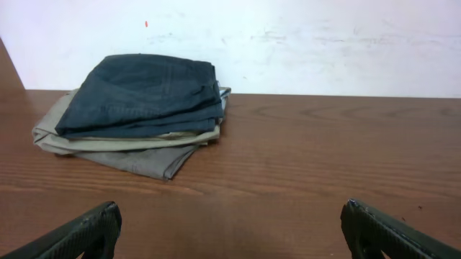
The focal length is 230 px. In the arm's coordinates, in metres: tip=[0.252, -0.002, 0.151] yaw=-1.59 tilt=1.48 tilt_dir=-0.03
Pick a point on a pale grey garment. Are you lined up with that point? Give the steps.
Pale grey garment: at (155, 162)
Going straight down, the gripper lands: below the image
Gap right in the image ≈ -0.104 m
Gap up in the image ≈ 0.201 m
Image right, in the arm's axes = (cos(yaw), sin(yaw)) = (cos(-1.59), sin(-1.59)) = (-0.019, -1.000)
Image up, in the arm's axes = (-sin(yaw), cos(yaw)) = (1.000, -0.019)
Move = gap right × image right + gap up × image up = -0.104 × (-0.019, -1.000) + 0.201 × (1.000, -0.019) = (0.203, 0.100) m
New position = tip + move = (0.252, -0.002) + (0.203, 0.100) = (0.455, 0.098) m
Length of the move = √(0.203² + 0.100²) = 0.226 m
Lined up (within 0.02 m)? 0.226 ≥ 0.02, so no
